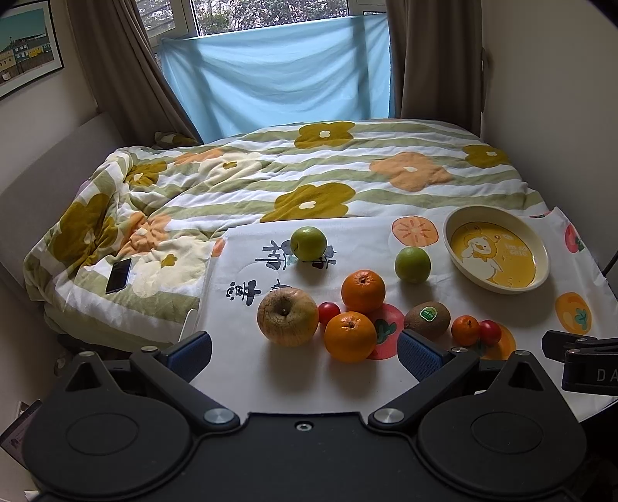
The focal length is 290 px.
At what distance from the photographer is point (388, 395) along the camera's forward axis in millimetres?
296

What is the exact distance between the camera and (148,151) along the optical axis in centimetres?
133.2

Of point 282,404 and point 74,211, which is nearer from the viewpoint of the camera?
point 282,404

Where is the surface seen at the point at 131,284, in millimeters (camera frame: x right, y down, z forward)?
(-507, 47, 736)

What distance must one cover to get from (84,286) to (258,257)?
26.44 inches

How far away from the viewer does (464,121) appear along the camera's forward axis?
1.316m

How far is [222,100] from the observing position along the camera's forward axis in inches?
57.33

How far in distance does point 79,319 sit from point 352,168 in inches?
41.88

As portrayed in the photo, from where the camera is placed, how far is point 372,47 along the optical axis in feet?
4.027

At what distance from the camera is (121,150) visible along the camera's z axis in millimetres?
1115

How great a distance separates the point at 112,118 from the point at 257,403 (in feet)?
5.966

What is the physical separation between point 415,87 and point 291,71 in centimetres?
69.0

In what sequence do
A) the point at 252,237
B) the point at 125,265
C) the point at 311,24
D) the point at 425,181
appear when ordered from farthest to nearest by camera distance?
the point at 311,24 → the point at 425,181 → the point at 125,265 → the point at 252,237

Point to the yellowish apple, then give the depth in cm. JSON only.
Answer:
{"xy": [287, 315], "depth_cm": 32.9}

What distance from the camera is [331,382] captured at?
31.9cm

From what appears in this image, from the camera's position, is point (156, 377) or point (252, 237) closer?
point (156, 377)

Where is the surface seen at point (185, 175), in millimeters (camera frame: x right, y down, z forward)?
(-505, -395, 1111)

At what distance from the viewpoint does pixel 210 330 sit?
1.272ft
